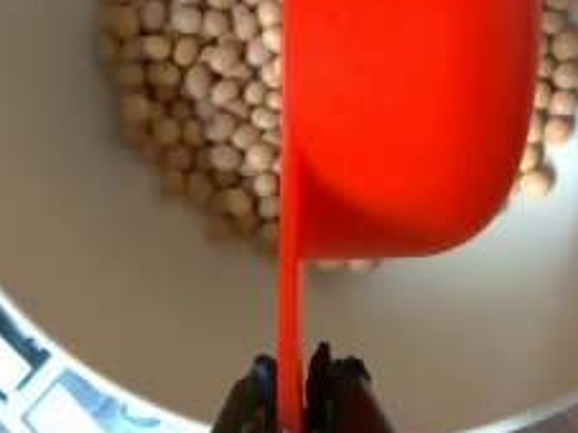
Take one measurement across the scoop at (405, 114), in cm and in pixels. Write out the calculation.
True size ≈ 3.0 cm
Opposite edges: (284, 112), (528, 117)
Apparent size = √((528 - 284)² + (117 - 112)²) = 244 px
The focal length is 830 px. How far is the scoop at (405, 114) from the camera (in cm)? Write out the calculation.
Depth = focal length × true size / apparent size = 830 × 3.0 / 244 = 10.2 cm
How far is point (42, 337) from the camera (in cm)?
15.0
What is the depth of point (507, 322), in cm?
16.3
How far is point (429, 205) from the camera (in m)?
0.096
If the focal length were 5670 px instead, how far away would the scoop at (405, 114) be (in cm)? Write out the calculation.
Depth = focal length × true size / apparent size = 5670 × 3.0 / 244 = 69.7 cm
